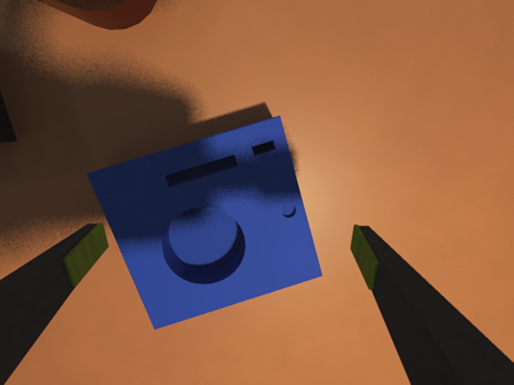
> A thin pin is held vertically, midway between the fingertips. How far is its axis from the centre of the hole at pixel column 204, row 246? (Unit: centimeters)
Approx. 2.7cm
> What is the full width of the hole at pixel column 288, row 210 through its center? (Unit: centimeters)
Approx. 0.9cm
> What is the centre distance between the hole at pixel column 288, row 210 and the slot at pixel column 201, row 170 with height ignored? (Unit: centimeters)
Approx. 5.6cm
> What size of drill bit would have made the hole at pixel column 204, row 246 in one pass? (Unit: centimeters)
Approx. 4.9cm
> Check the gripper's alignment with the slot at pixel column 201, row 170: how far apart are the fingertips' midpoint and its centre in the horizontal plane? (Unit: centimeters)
Approx. 2.6cm
